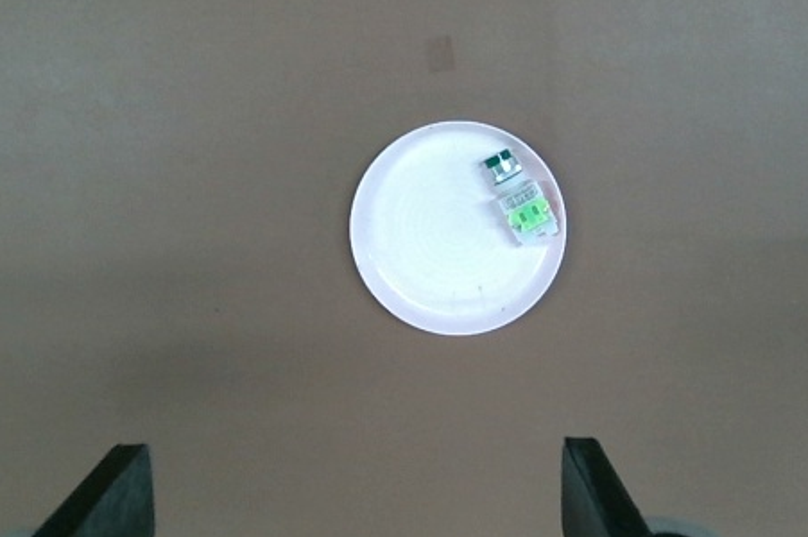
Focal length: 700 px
[INFO] left/right shift for the plate at [438, 253]: 38mm to the right
[INFO] the plate at [438, 253] depth (from camera): 603mm
